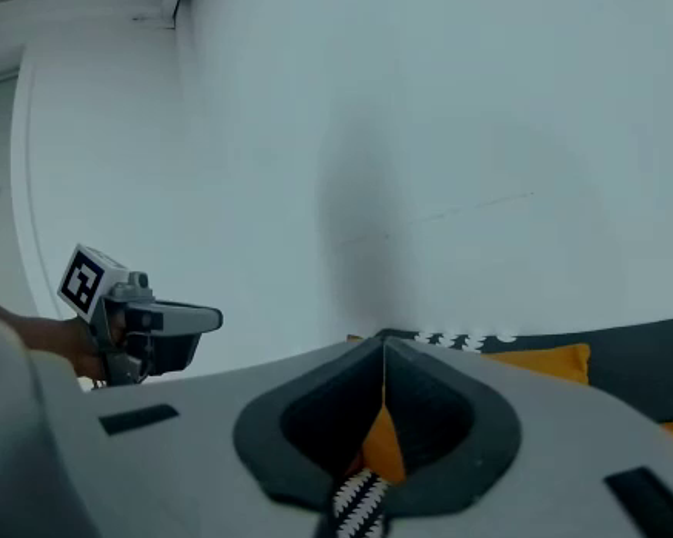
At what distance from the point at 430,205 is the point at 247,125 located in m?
0.78

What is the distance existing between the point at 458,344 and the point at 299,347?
36.66 inches

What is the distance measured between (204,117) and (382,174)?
1207mm

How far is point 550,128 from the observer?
0.21 m

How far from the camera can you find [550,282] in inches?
12.40

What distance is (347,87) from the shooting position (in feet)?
1.43

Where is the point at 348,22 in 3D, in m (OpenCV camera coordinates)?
(-0.002, -0.548, 0.349)

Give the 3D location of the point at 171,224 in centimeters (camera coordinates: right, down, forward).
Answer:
(-85.0, -19.3, 109.4)

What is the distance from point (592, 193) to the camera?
0.21 metres

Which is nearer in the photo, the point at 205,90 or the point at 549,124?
the point at 549,124

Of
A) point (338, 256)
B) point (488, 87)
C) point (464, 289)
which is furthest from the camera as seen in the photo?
point (338, 256)

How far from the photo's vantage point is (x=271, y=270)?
1083 mm

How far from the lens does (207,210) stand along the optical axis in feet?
3.94

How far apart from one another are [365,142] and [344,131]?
7.2 cm

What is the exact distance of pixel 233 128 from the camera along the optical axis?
0.88 metres

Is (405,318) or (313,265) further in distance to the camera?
(313,265)

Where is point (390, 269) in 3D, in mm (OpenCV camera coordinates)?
(135, 2, 580)

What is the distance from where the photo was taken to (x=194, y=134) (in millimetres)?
1226

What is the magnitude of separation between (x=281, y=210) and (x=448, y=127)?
2.086 feet

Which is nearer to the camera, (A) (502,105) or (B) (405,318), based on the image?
(A) (502,105)

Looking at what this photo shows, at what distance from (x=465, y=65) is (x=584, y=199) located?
303mm

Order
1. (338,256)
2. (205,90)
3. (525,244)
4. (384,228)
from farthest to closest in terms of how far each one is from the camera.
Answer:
(205,90) → (338,256) → (384,228) → (525,244)

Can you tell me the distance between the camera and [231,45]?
685 mm
